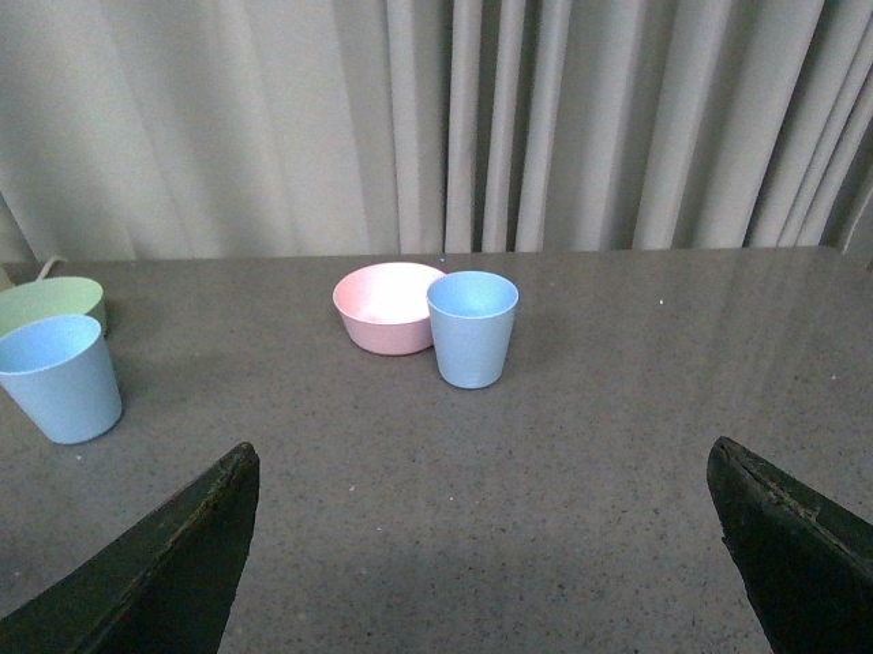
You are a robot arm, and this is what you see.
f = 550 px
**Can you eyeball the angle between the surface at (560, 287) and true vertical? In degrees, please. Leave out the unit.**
90

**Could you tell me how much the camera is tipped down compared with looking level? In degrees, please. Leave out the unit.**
33

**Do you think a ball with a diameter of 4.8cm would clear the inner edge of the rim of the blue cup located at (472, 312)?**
Yes

